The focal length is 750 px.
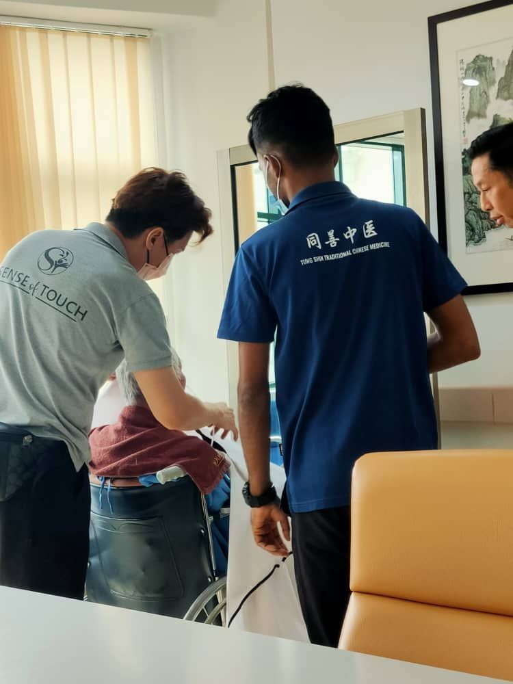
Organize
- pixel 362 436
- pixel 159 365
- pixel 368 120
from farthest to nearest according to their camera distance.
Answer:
pixel 368 120 > pixel 159 365 > pixel 362 436

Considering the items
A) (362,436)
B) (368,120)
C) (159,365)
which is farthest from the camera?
(368,120)

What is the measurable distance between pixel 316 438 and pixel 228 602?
0.73 meters

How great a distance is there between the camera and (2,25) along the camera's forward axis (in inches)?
116

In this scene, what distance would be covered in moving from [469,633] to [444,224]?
5.51 ft

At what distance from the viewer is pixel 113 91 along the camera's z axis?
10.3 feet

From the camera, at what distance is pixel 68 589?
5.40 ft

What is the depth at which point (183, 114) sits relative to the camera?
320 cm

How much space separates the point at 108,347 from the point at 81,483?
12.1 inches

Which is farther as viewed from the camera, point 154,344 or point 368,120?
point 368,120

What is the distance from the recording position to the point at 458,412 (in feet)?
7.63

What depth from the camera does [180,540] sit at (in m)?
1.96

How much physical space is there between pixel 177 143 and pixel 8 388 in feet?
6.20

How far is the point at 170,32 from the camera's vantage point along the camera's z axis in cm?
320

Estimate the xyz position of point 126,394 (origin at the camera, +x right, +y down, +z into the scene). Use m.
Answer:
(-0.38, 0.15, 2.21)

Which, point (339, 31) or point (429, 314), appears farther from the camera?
point (339, 31)

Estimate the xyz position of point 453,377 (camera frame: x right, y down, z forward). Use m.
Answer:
(0.63, 0.12, 2.40)

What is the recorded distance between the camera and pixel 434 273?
1.51m

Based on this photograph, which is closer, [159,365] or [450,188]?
[159,365]

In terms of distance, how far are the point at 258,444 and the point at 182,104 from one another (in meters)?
2.06

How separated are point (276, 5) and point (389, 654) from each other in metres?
2.49

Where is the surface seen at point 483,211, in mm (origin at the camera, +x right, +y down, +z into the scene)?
(703, -406, 2318)

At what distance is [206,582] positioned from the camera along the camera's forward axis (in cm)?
202
